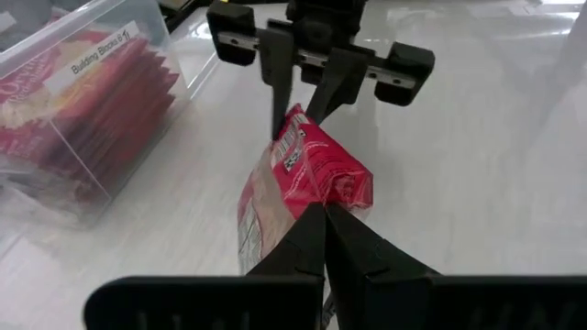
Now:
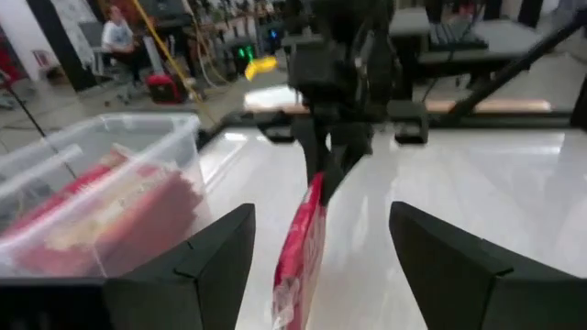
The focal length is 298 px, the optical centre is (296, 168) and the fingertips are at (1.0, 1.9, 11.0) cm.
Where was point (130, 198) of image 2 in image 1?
[85, 65]
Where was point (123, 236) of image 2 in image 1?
[86, 110]
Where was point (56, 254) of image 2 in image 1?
[11, 132]
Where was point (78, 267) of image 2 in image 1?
[38, 144]
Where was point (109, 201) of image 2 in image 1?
[58, 67]
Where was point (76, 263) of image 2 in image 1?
[35, 141]
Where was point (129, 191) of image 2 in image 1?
[81, 56]
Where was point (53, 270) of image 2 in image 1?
[11, 151]
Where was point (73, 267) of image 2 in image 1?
[33, 145]
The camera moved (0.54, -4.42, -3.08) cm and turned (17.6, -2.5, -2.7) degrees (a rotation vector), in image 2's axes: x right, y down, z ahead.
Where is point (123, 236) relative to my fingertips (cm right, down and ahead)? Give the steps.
In image 1: (86, 110)
Lens distortion: small
Corrected for the turn = (86, 110) rotated by (-17.6, 2.5, 2.7) degrees = (109, 194)
Shift in y = 194 - 236 = -42 px
Pixels from centre = 194 - 168 = 26 px
Depth = (focal length * move down - pixels from centre * move ahead) / shift = (298 * (-4.42) - 26 * (-3.08)) / (-42) = (-1317.16 - (-80.08)) / (-42) = -1237.08 / (-42) = 29.5 cm
Right of the camera: about -17.3 cm
Down from the camera: about 6.8 cm
Offset = (right, down, depth) - fingertips = (-17.3, 6.8, 29.5) - (1.0, 1.9, 11.0) = (-18.3, 4.9, 18.5) cm
Would closing now pinch that exact spot? no
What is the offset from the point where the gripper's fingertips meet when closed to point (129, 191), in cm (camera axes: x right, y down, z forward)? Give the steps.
In image 1: (81, 56)
Lens distortion: small
Corrected for the turn = (81, 56) rotated by (-17.6, 2.5, 2.7) degrees = (116, 145)
Shift in y = 145 - 191 = -46 px
Pixels from centre = 145 - 168 = -23 px
Depth = (focal length * move down - pixels from centre * move ahead) / shift = (298 * (-4.42) - (-23) * (-3.08)) / (-46) = (-1317.16 - 70.84) / (-46) = -1388 / (-46) = 30.2 cm
Right of the camera = (x - centre x) * depth / focal length = (129 - 296) * 30.2 / 298 = -16.9 cm
Down from the camera = (y - centre y) * depth / focal length = (191 - 168) * 30.2 / 298 = 2.3 cm
Offset = (right, down, depth) - fingertips = (-16.9, 2.3, 30.2) - (1.0, 1.9, 11.0) = (-17.9, 0.4, 19.2) cm
Would closing now pinch that exact spot? no
